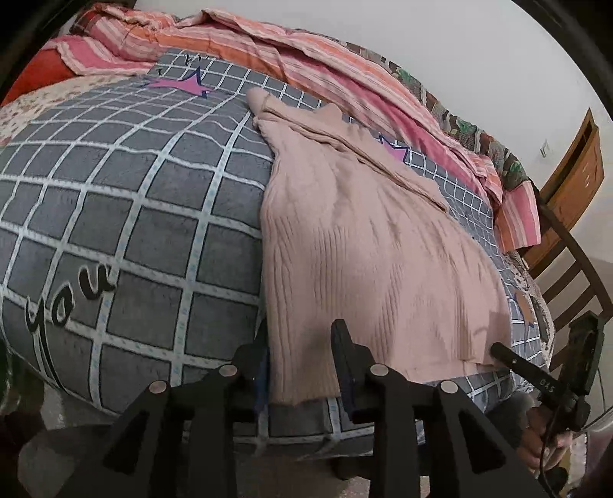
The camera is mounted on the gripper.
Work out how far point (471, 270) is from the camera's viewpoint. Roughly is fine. About 0.22 m from the camera.
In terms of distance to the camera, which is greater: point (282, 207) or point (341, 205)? It would be point (341, 205).
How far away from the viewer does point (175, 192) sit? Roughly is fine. I'd say 0.12 m.
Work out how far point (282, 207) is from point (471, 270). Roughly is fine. About 0.23 m, straight-line.
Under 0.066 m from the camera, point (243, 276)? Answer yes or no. no
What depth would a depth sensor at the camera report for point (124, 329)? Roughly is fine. 0.09 m.
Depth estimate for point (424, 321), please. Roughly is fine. The camera is 0.16 m from point (424, 321).
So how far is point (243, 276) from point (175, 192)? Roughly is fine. About 0.06 m apart.
